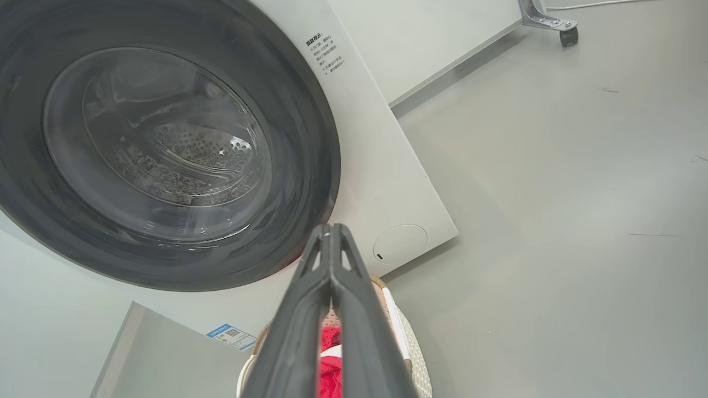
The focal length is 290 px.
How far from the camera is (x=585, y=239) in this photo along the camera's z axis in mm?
517

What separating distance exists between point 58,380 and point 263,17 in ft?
4.432

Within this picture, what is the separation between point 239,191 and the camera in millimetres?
494

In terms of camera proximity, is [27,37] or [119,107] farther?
[119,107]

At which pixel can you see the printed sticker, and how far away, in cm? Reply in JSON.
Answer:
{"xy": [325, 52], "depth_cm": 39.3}

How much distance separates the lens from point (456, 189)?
2.532 ft

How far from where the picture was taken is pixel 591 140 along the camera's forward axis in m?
0.650

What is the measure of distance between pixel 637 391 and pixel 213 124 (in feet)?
2.253

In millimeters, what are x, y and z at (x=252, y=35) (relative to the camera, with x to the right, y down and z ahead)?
(-116, -186, 344)

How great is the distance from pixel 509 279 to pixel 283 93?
499 mm

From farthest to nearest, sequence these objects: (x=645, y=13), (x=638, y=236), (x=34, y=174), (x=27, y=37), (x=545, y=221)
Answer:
(x=645, y=13)
(x=545, y=221)
(x=638, y=236)
(x=34, y=174)
(x=27, y=37)

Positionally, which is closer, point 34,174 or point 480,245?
point 34,174

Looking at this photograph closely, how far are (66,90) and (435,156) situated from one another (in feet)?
2.707

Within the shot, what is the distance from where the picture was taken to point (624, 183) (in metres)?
0.546

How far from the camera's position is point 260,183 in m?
0.481

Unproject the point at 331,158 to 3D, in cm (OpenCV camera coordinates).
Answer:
(-3.4, -6.0, 44.3)

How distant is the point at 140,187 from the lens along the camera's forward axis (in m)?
0.476

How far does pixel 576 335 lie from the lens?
1.398 ft
